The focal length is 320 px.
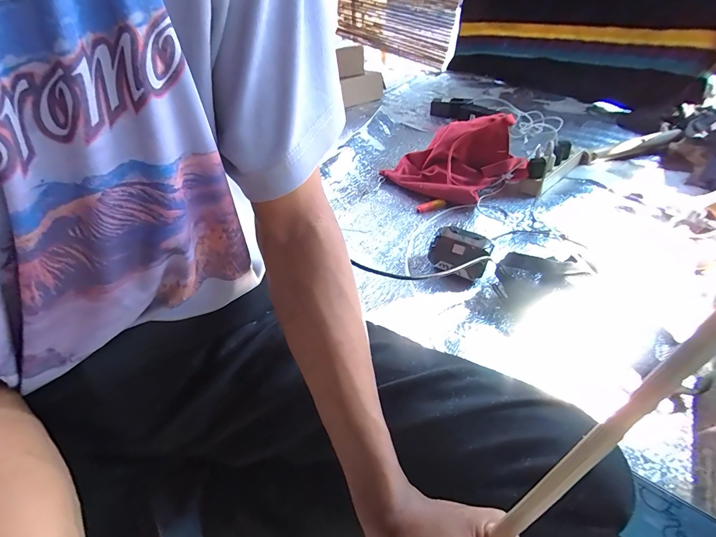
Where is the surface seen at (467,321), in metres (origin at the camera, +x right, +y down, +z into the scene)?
(0.174, 0.085, 0.510)

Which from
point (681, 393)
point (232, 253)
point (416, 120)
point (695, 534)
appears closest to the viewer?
point (232, 253)

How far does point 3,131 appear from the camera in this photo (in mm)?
136

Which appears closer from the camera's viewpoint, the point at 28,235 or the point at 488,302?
the point at 28,235

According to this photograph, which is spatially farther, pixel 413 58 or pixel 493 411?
pixel 413 58

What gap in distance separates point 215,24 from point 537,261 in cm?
51.0

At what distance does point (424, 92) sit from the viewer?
1.39 m

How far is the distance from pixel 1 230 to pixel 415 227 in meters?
0.64

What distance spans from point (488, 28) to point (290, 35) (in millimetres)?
1825

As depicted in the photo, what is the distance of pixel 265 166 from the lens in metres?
0.22

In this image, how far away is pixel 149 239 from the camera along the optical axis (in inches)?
7.95

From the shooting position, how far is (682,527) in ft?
1.03

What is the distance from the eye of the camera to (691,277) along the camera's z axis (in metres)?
0.61

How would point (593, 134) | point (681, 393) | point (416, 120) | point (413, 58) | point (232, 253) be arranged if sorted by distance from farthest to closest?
point (413, 58) → point (416, 120) → point (593, 134) → point (681, 393) → point (232, 253)

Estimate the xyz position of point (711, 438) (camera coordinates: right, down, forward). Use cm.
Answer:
(42.0, 20.2, 38.0)

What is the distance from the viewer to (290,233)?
253mm

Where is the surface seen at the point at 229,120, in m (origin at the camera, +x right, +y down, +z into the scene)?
(-0.081, -0.094, 0.201)

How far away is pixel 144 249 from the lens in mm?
205

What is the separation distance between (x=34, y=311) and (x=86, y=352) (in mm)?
55

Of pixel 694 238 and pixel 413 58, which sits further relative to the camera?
pixel 413 58

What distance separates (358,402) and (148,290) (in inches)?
6.69

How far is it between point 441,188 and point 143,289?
682 millimetres

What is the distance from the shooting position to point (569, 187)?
0.78 metres
